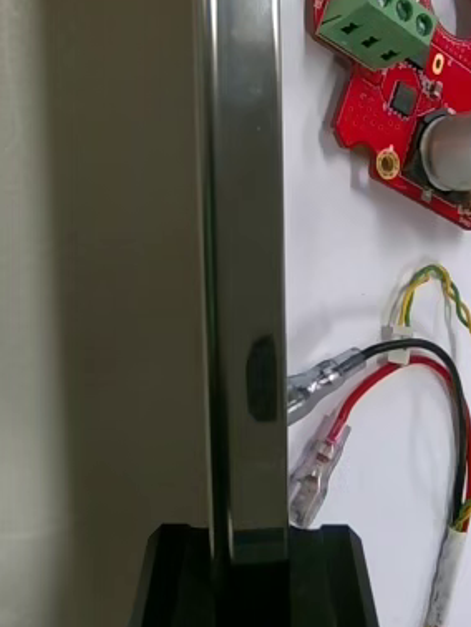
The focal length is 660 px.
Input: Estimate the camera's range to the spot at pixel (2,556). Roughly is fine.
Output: 127 millimetres.
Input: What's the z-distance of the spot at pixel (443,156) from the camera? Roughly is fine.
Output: 165 millimetres.
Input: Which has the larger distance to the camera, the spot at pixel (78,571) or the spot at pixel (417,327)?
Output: The spot at pixel (417,327).
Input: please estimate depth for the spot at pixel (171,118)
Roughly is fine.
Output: 129 millimetres.
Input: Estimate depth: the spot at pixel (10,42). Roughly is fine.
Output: 109 millimetres.
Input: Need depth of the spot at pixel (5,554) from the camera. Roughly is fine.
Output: 128 millimetres.
